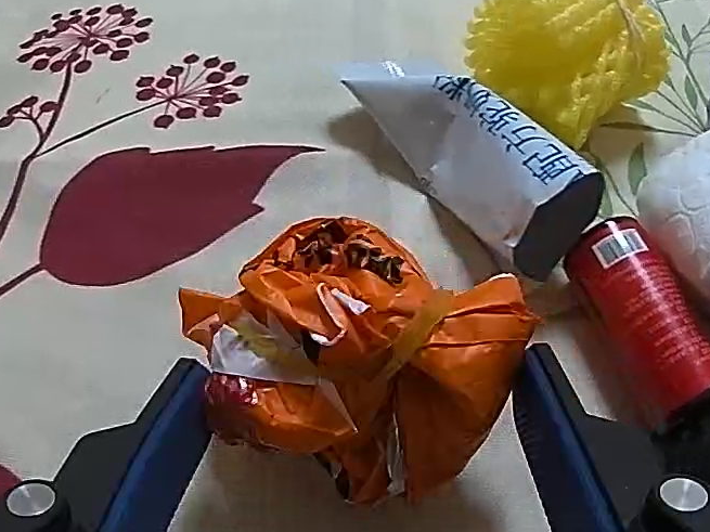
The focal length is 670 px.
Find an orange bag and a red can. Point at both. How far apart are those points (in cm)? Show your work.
Orange bag: pixel (349, 362), depth ≈ 10.3 cm
Red can: pixel (625, 284), depth ≈ 14.4 cm
Gap across the image ≈ 6.4 cm
Depth gap = 14.4 - 10.3 = 4.1 cm
Straight-line distance = √(gap across the image² + depth gap²) = √(6.4² + 4.1²) = 7.6 cm
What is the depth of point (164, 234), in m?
0.178
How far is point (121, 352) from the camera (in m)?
0.152
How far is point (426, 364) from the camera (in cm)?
10.3
